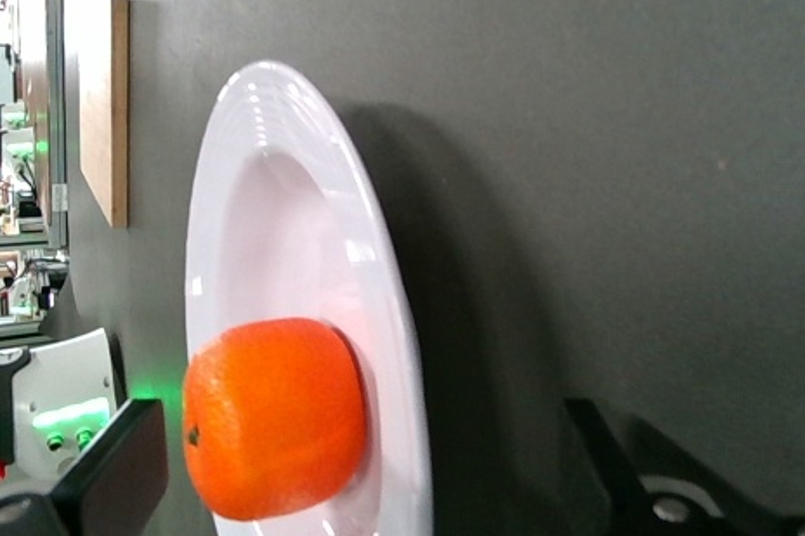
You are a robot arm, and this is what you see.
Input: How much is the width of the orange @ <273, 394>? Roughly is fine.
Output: 62 mm
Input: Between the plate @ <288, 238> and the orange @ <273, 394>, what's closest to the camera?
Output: the orange
